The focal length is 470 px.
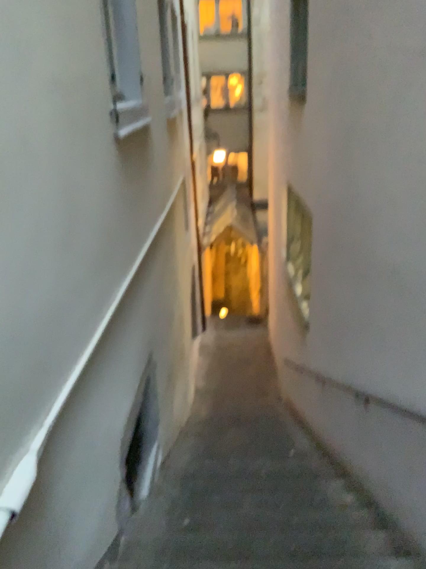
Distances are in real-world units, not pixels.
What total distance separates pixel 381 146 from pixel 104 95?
1.69 metres

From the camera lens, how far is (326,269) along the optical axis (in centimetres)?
438

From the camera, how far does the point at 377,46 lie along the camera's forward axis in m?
2.73

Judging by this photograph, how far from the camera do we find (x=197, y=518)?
3184mm

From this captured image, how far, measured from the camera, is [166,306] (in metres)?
4.77

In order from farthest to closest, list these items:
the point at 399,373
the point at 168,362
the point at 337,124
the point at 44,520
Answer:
the point at 168,362
the point at 337,124
the point at 399,373
the point at 44,520

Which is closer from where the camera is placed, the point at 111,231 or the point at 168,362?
the point at 111,231

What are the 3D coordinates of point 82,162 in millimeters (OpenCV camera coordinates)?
(-642, -572, 2324)

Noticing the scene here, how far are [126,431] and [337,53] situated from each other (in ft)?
10.7

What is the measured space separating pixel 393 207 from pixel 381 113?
0.57 meters

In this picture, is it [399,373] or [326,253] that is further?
[326,253]

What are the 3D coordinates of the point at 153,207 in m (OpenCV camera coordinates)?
(-0.53, -0.65, 4.26)

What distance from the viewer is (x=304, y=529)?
2.94 meters

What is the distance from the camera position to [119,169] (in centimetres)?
321

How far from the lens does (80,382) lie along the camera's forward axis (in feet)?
7.29

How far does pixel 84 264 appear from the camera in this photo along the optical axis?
2324mm

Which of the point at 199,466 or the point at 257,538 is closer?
the point at 257,538

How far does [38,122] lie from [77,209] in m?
0.54

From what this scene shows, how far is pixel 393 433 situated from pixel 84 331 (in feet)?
5.99

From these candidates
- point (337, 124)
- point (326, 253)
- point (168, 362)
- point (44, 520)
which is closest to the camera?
point (44, 520)

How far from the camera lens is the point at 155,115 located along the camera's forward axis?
473 centimetres

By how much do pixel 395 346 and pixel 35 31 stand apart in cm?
230

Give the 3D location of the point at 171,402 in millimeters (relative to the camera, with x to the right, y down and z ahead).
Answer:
(-438, 1315, 4996)
